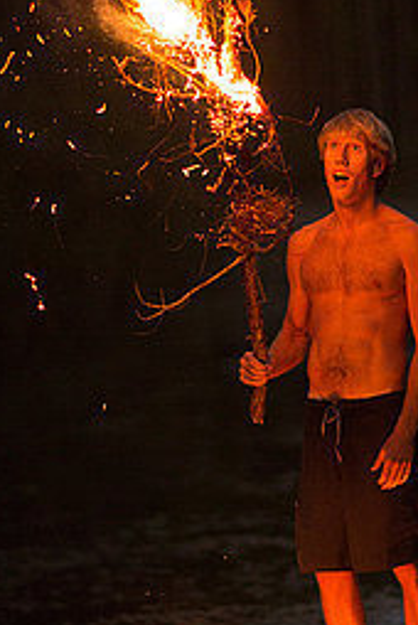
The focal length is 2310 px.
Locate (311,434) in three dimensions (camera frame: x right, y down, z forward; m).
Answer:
(0.35, 0.41, 7.80)

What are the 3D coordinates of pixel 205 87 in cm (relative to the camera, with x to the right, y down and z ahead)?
(-1, -77, 789)

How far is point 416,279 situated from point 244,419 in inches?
446

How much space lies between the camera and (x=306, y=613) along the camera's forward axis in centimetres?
1091

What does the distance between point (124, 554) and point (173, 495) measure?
205cm

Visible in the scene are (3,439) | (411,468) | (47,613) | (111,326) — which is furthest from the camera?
(111,326)

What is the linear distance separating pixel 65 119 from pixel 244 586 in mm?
4262

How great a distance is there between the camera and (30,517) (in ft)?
46.0

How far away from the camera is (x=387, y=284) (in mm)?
7677

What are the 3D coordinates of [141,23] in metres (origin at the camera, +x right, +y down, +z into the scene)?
(-0.25, -1.06, 8.44)

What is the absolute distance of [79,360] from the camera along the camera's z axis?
24.8m

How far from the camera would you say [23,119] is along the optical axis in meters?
15.1

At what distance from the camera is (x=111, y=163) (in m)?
14.9

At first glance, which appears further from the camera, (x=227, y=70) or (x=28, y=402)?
(x=28, y=402)

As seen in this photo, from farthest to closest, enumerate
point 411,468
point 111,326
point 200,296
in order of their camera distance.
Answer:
point 200,296 → point 111,326 → point 411,468

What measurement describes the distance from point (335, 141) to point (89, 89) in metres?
7.51

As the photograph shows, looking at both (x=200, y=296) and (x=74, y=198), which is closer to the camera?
(x=74, y=198)

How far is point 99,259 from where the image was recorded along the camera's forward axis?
52.5 feet

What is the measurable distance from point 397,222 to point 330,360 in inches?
20.6

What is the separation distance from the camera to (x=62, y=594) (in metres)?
11.6

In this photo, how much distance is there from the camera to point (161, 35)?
7985 millimetres

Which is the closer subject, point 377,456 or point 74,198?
point 377,456

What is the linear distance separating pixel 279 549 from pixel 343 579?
4957mm
